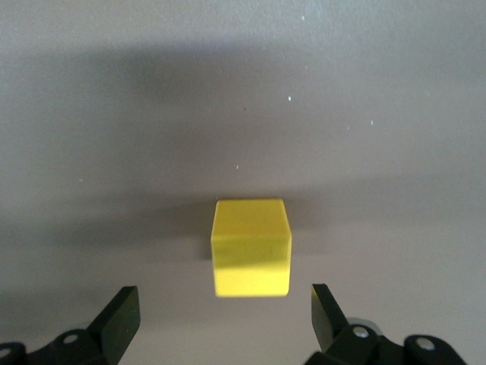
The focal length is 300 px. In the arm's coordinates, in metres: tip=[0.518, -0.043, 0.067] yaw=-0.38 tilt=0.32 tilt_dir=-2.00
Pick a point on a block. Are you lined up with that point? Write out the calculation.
Block: at (250, 248)
Spot straight below the gripper: (228, 259)
Error right in the image ≈ 0.015 m
Error up in the image ≈ 0.008 m
Image right, in the arm's axes = (cos(yaw), sin(yaw)) = (cos(-0.38), sin(-0.38)) = (0.929, -0.371)
Image up, in the arm's axes = (-sin(yaw), cos(yaw)) = (0.371, 0.929)
Move = error right * image right + error up * image up = 0.015 * (0.929, -0.371) + 0.008 * (0.371, 0.929) = (0.017, 0.002) m
Target = tip + move = (0.518, -0.043) + (0.017, 0.002) = (0.535, -0.041) m
Length of the move = sqrt(0.017^2 + 0.002^2) = 0.017 m
Lined up (within 0.02 m)? 0.017 < 0.02, so yes
